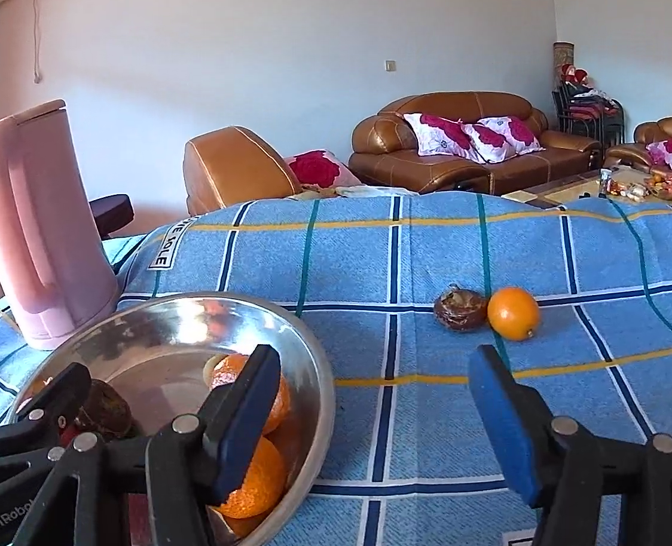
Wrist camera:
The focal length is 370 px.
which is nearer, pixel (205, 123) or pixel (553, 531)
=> Pixel (553, 531) is closer.
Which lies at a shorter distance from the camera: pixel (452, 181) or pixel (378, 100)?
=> Closer: pixel (452, 181)
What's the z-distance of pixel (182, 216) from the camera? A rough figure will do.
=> The depth is 228 centimeters.
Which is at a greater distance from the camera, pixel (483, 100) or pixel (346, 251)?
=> Pixel (483, 100) is the more distant one.
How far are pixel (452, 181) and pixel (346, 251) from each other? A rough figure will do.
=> approx 182 centimeters
